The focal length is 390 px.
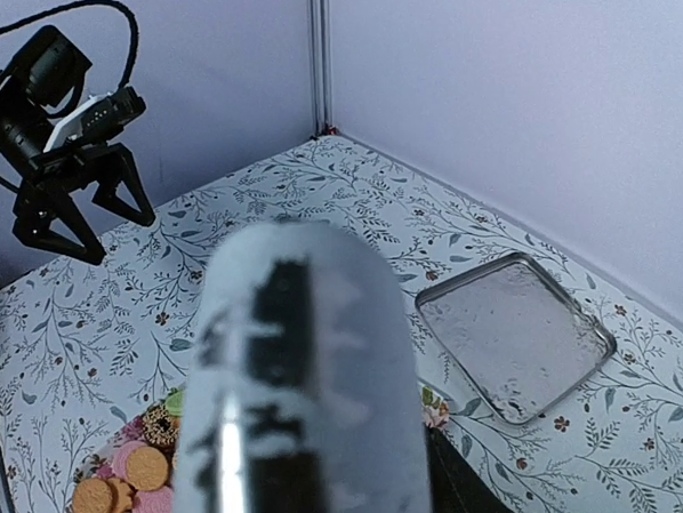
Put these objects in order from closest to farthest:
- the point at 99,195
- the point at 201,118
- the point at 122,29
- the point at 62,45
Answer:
the point at 62,45 < the point at 99,195 < the point at 122,29 < the point at 201,118

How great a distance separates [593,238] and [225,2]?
2.231 ft

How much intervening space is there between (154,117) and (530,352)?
641 mm

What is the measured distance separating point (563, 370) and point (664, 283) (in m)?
0.222

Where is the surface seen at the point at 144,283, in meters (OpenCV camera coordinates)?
(-0.252, 0.036, 0.455)

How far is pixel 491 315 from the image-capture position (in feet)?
1.343

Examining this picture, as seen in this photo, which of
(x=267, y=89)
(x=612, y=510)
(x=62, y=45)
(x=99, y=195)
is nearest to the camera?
(x=612, y=510)

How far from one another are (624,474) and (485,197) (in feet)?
1.460

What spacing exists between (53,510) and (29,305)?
300 mm

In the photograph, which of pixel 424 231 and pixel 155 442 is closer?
pixel 155 442

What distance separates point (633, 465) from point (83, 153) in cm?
58.5

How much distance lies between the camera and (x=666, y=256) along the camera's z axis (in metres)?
0.382

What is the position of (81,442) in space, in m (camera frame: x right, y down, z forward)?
(-0.253, 0.184, 0.292)

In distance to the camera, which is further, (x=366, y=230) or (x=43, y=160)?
(x=366, y=230)

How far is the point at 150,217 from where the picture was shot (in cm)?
35.1

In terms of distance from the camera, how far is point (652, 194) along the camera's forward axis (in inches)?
14.57

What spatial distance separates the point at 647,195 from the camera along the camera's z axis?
1.238 feet

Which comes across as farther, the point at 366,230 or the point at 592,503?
the point at 366,230

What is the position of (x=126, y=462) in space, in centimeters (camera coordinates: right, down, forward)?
(-18.6, 18.0, 27.1)

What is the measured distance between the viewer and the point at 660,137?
333 millimetres

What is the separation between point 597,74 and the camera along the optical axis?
0.362m

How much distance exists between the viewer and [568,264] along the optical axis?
1.532 ft

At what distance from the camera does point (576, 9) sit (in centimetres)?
34.0
